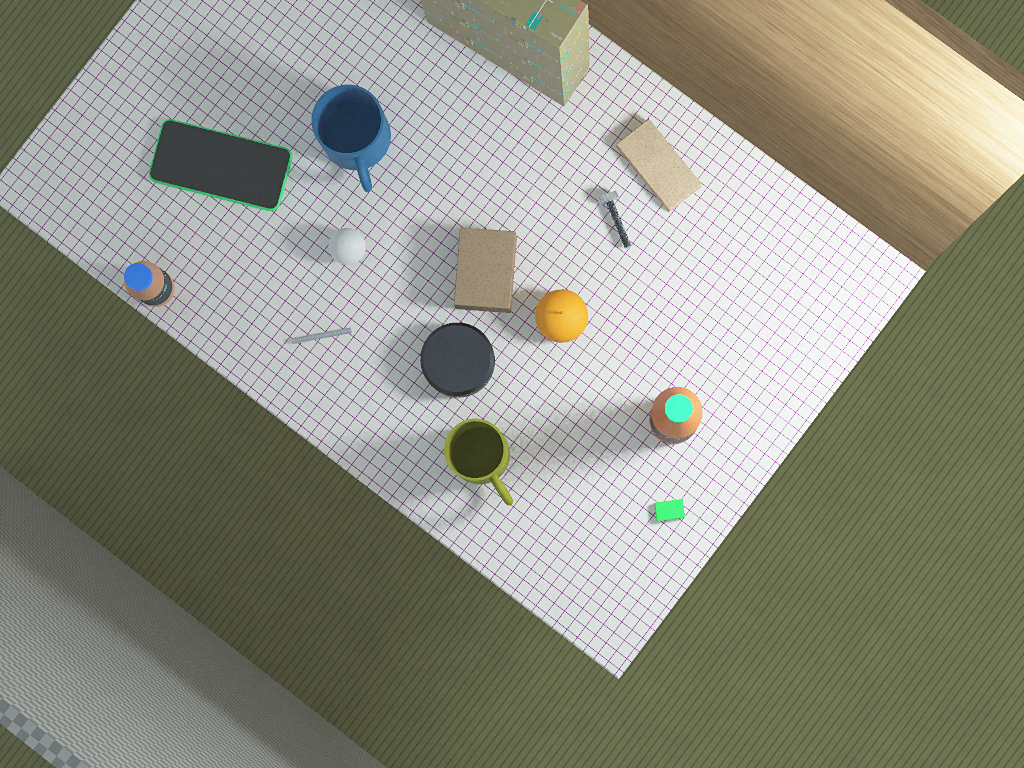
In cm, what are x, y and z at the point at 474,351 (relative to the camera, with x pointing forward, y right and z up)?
(255.1, -4.3, 3.7)

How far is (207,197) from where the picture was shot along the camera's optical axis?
261.5 centimetres

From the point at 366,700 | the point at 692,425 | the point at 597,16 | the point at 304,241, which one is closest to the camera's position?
the point at 692,425

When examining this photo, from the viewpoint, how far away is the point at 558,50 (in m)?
2.33

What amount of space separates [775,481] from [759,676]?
30.0cm

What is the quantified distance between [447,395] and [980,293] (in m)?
1.20

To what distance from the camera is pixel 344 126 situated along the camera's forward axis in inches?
102.83

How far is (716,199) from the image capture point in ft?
8.50

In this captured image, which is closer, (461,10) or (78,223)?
(461,10)

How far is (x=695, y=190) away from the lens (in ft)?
8.47

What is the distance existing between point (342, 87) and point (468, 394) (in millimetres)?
378

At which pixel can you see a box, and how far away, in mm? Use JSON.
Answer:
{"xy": [485, 270], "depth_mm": 2551}

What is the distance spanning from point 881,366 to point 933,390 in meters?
0.09

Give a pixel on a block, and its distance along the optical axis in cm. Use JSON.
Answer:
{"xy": [669, 510], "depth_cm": 255.0}

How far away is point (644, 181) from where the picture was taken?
8.496ft

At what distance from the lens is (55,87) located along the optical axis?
353.9 cm

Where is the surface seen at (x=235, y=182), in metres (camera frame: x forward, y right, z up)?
(2.607, -0.324, 0.236)

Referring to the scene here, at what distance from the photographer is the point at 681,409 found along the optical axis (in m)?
2.39

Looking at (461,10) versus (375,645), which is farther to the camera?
(375,645)
